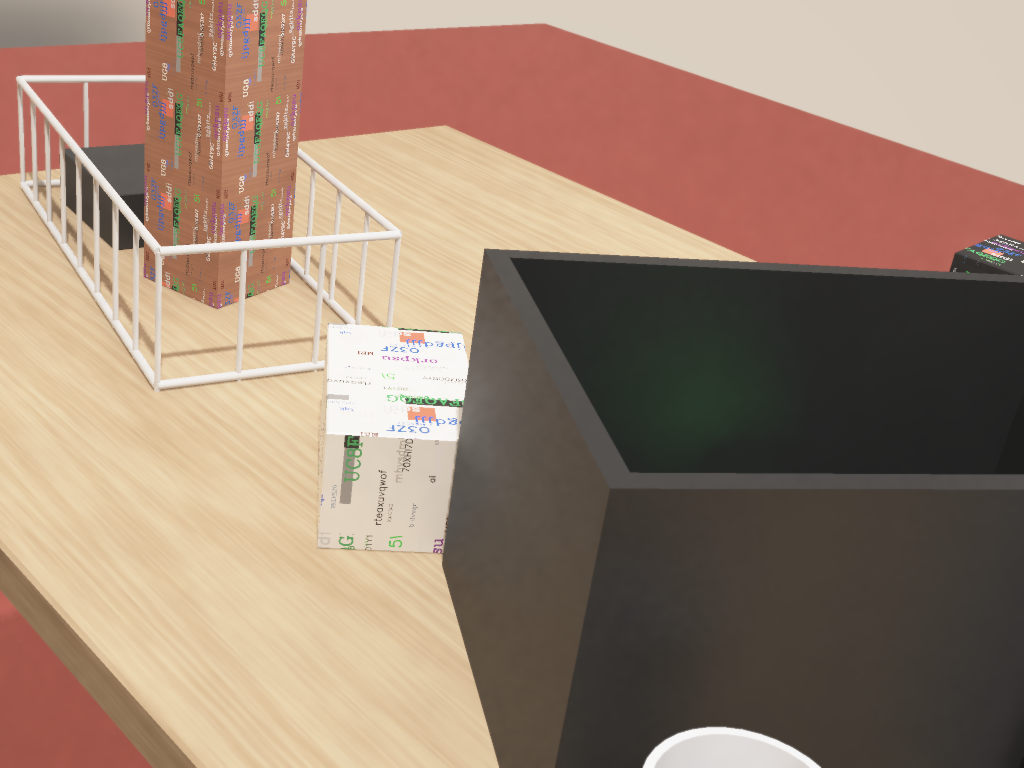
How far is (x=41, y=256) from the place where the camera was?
91.5 centimetres

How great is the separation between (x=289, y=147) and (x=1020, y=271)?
0.479 metres

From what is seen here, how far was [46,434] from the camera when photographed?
70.1cm

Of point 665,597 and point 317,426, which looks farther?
point 317,426

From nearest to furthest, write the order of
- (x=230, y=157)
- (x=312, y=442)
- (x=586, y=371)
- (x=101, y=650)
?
1. (x=101, y=650)
2. (x=586, y=371)
3. (x=312, y=442)
4. (x=230, y=157)

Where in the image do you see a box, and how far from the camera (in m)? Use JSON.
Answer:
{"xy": [389, 437], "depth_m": 0.615}

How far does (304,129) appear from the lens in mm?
4419

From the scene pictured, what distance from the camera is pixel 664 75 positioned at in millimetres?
5993

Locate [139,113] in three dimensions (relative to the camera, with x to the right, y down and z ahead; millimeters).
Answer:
(-1260, -915, 4324)

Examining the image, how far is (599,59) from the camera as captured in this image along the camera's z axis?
611.5 centimetres

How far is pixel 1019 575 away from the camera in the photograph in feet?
1.474

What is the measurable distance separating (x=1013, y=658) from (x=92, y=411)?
19.86 inches

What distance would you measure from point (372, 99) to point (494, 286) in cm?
450.5

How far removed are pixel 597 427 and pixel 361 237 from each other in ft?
1.275

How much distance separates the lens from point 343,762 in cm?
51.1

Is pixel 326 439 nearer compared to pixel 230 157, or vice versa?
pixel 326 439

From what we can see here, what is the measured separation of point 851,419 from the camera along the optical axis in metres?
0.642

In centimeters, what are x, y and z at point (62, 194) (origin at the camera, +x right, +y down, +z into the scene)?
(-31.9, -13.5, 90.9)
